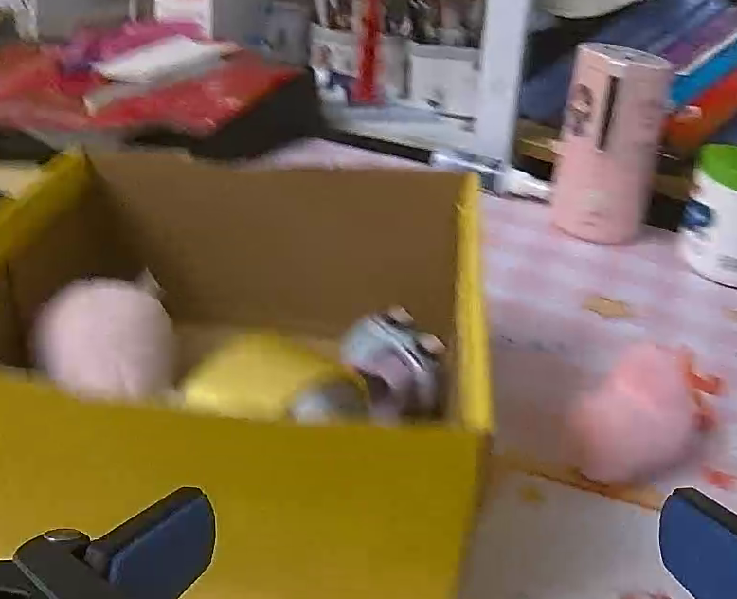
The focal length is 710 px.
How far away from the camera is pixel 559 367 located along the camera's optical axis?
0.425 m

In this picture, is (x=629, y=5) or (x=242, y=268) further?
(x=629, y=5)

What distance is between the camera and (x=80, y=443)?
215mm

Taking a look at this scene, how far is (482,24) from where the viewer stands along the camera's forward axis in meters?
0.834

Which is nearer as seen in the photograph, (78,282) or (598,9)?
(78,282)

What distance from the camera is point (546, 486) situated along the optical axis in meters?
0.337

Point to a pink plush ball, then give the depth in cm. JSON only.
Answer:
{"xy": [104, 337], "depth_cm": 31.0}

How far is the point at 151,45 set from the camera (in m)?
0.802

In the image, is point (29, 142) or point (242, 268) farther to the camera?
point (29, 142)

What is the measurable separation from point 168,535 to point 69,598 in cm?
3.7

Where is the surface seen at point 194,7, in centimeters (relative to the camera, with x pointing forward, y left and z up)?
(87.5, 23.9, 39.1)

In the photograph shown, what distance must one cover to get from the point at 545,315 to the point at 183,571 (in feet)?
1.309

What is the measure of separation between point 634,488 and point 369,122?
1.936 ft

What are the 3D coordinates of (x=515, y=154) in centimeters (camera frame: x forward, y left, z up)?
(68.1, -14.4, 14.4)

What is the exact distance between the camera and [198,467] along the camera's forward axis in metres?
0.213

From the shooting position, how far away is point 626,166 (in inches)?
21.51

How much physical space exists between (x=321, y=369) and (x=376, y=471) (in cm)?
8.4

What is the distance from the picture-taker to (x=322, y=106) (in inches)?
32.58

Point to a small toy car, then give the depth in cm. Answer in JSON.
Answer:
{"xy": [398, 352], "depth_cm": 36.3}

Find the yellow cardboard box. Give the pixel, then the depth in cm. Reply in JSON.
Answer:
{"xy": [309, 511], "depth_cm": 21.8}

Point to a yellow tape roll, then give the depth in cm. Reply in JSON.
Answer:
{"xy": [260, 375], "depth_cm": 27.4}

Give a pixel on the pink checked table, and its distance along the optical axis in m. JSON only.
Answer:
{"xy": [649, 304], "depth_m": 0.496}
